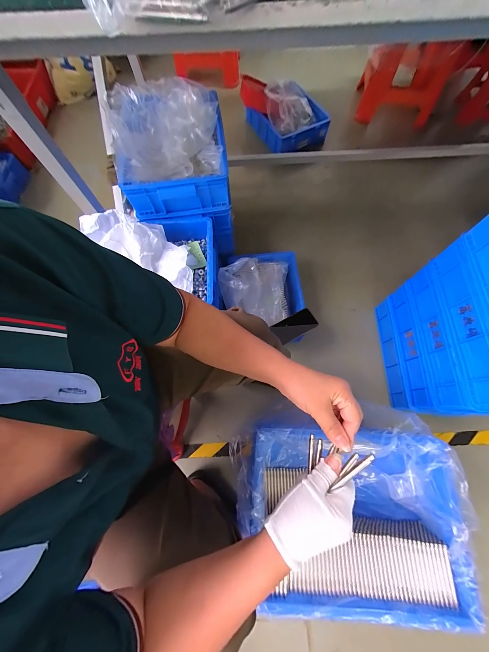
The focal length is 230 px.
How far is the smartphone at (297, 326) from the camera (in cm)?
79.1
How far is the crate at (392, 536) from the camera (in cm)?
50.0
